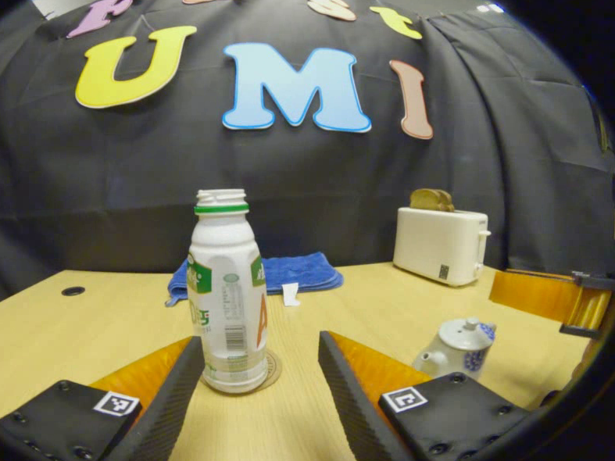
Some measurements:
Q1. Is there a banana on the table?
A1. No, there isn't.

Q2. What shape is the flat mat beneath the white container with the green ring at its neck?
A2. Round

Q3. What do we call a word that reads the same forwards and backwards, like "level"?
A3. A word that reads the same in both directions is called a palindrome.

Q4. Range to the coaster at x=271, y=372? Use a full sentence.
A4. The coaster at x=271, y=372 is at a depth of 8.5 inches.

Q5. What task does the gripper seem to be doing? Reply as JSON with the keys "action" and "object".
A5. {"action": "picking up or placing", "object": "white bottle"}

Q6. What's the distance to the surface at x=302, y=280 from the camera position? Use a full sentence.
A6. Looking through the camera, the surface at x=302, y=280 is about 18.3 inches away.

